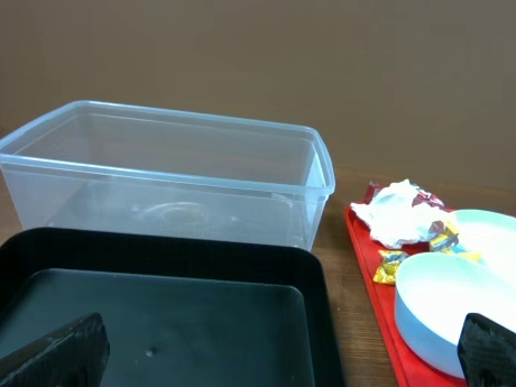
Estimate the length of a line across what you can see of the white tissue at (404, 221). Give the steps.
Physical size ~ 7.1 cm
Opposite edges: (388, 188), (416, 243)
Size in pixels = sqrt((416 - 388)**2 + (243 - 188)**2) = 62 px
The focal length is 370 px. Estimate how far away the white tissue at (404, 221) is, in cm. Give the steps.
Distance from the camera = focal length * physical size / size in pixels = 370 * 7.1 / 62 = 42.4 cm
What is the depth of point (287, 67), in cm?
55.1
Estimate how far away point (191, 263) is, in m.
0.341
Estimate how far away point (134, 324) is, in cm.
29.2
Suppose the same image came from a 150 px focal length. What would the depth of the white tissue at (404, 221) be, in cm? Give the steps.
Distance from the camera = focal length * physical size / size in pixels = 150 * 7.1 / 62 = 17.2 cm
